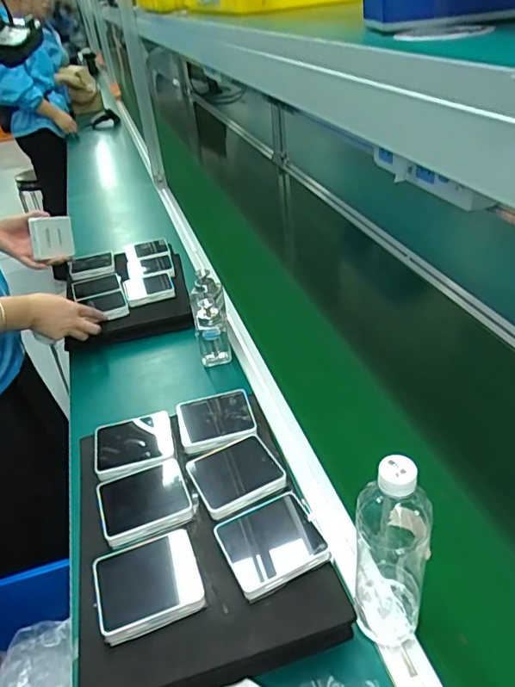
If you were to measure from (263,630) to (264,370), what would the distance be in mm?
678

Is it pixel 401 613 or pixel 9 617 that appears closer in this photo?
pixel 401 613

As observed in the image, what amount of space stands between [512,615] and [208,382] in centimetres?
56.7

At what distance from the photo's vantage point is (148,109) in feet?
6.023

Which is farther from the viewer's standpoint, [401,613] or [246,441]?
[246,441]

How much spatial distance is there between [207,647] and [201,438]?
26.0cm

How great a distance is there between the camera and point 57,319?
3.034 ft

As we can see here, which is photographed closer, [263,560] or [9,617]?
[263,560]

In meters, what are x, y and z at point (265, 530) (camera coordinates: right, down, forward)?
(0.009, 0.200, 0.562)

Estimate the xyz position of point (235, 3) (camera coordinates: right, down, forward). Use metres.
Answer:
(-0.034, -0.532, 0.821)

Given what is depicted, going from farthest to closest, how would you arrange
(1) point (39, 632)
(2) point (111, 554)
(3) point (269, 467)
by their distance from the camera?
(1) point (39, 632)
(3) point (269, 467)
(2) point (111, 554)

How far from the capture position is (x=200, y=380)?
3.077 feet

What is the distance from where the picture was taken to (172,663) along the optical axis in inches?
18.49

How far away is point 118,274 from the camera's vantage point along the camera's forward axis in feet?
3.934

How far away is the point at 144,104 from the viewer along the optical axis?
6.143 ft

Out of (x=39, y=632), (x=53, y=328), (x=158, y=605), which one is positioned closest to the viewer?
(x=158, y=605)

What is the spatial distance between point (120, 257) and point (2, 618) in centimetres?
76.7

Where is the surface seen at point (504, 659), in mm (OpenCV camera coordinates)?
(242, 310, 516)

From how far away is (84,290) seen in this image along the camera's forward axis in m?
1.169

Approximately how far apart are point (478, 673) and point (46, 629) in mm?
605

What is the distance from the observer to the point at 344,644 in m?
0.533

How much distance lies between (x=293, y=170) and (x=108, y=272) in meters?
1.053

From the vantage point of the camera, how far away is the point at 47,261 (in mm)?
1099
